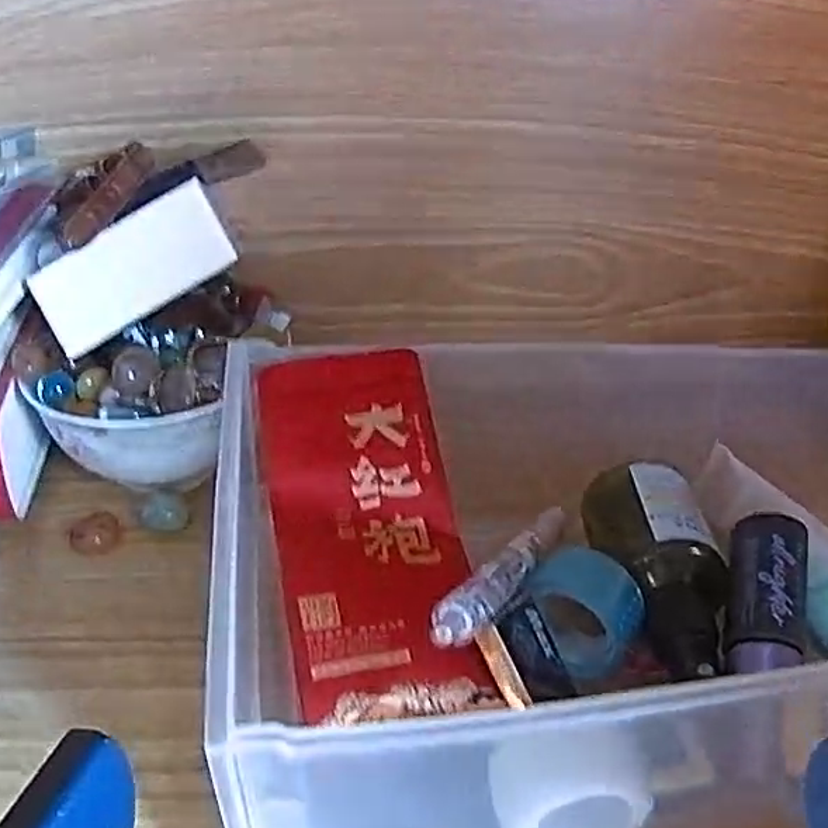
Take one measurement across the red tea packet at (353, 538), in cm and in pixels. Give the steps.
Real size: about 5.4 cm
Opposite edges: (277, 550), (455, 523)
Size in pixels = sqrt((455 - 277)^2 + (550 - 523)^2) = 180 px
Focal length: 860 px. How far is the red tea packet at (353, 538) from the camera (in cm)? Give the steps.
Depth = focal length * real size / size in pixels = 860 * 5.4 / 180 = 25.8 cm
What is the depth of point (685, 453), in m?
0.33
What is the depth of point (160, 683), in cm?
25.6
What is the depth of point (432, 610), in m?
0.24
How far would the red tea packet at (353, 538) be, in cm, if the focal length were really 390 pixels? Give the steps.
Depth = focal length * real size / size in pixels = 390 * 5.4 / 180 = 11.7 cm
